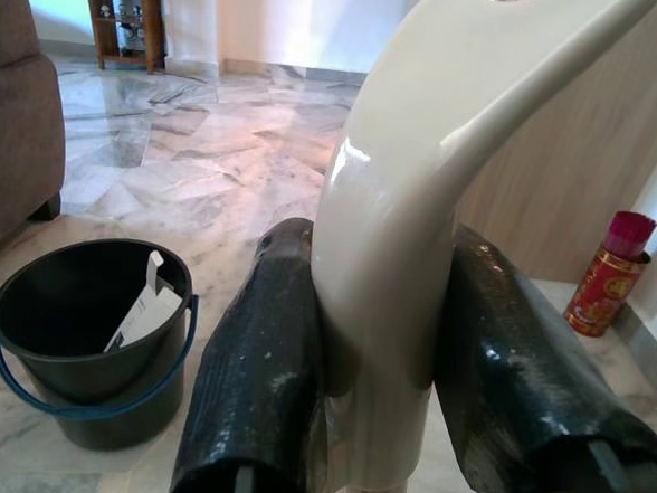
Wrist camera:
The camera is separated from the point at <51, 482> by 74.2 cm.
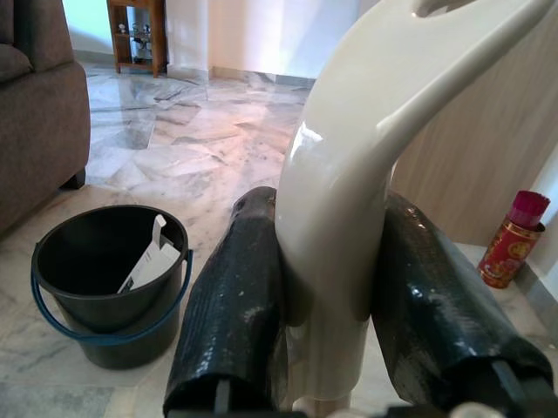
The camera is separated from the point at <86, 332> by 70.3 cm.
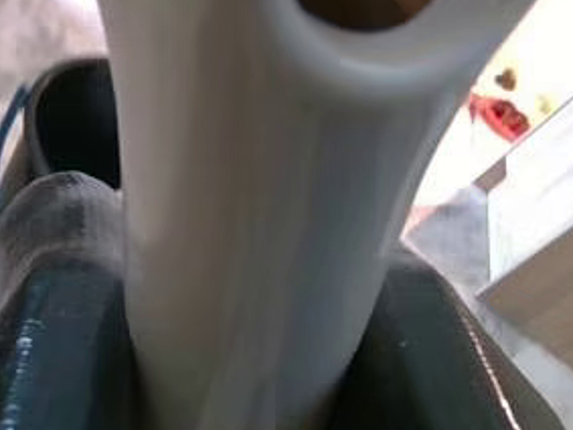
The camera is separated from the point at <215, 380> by 7.0 cm.
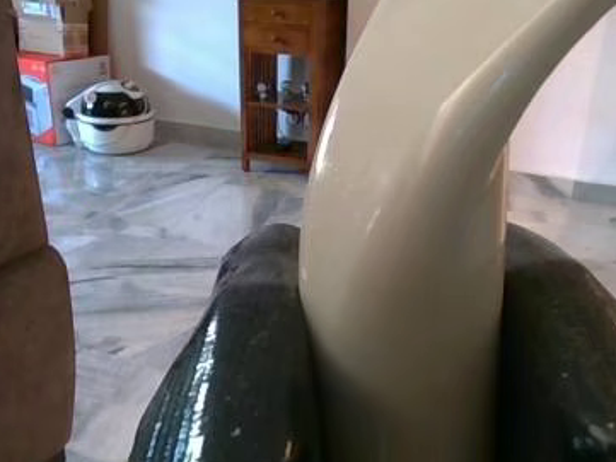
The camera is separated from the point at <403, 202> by 6.1 cm.
